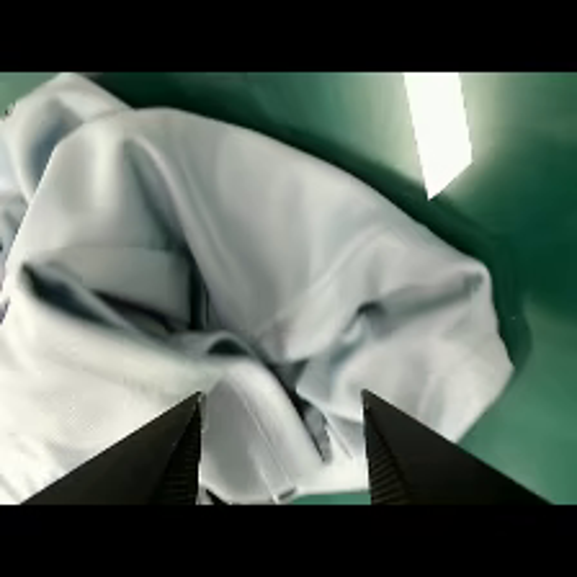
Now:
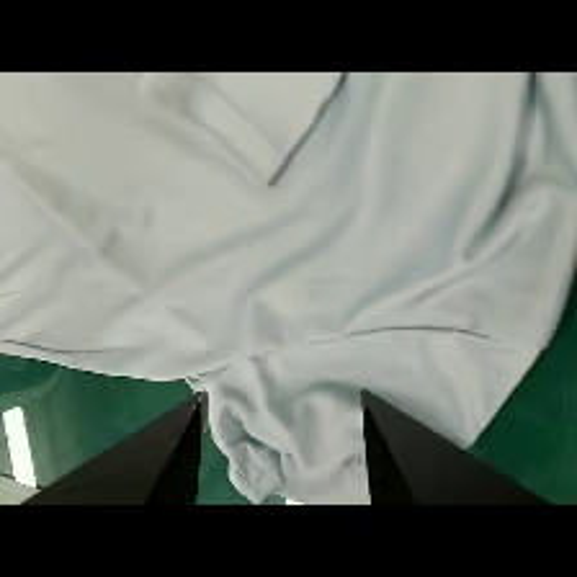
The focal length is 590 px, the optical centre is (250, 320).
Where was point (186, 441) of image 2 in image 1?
on the gripper
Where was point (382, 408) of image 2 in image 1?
on the gripper
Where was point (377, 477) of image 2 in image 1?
on the gripper
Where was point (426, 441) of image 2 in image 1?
on the gripper
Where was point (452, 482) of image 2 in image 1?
on the gripper
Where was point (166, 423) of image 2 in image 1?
on the gripper
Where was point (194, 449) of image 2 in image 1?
on the gripper
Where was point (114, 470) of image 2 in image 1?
on the gripper
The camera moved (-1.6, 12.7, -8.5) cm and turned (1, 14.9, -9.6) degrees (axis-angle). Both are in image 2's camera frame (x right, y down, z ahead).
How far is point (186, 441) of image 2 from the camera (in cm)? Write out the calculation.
Same point in image 1: it moves with the camera, so can't triangulate
Depth by eye ≈ 14.4 cm
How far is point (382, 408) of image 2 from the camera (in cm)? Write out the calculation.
Same point in image 1: it moves with the camera, so can't triangulate
Depth by eye ≈ 15.2 cm
